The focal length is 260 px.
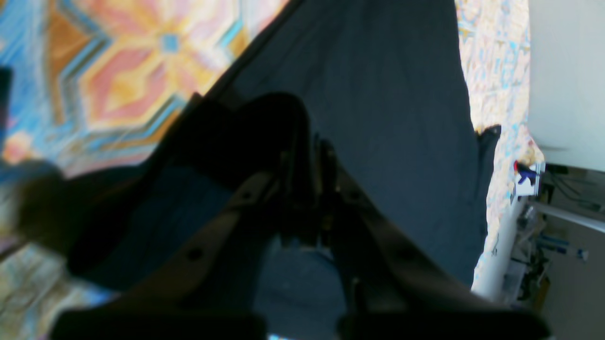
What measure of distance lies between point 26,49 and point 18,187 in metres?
0.049

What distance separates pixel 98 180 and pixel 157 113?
0.123ft

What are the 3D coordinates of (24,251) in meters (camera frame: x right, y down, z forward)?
(-0.107, 0.030, 0.095)

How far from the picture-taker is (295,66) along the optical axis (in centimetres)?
16.2

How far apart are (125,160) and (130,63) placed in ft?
0.136

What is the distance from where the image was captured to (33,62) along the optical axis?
3.53 inches

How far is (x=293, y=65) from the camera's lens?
161mm

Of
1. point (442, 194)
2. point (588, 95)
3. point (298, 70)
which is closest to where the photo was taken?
point (298, 70)

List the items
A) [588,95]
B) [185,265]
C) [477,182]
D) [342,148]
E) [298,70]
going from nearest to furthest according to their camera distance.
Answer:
[185,265]
[298,70]
[342,148]
[477,182]
[588,95]

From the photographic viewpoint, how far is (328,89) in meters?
0.187

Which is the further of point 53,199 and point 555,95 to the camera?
point 555,95

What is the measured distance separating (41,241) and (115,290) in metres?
0.035

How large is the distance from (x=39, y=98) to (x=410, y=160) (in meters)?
0.305

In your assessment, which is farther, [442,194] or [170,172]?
[442,194]

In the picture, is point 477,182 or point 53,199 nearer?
point 53,199

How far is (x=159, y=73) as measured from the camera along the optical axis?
4.53 inches

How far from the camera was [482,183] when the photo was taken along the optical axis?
1.780ft

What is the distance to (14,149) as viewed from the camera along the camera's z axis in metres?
0.090

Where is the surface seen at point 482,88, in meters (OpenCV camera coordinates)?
(0.302, -0.147, 0.440)

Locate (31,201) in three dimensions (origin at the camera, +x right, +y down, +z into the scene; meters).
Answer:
(-0.104, 0.011, 0.095)

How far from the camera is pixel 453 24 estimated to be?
12.64 inches

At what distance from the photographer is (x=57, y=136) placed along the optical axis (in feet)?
0.317

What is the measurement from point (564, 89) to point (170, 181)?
980 mm
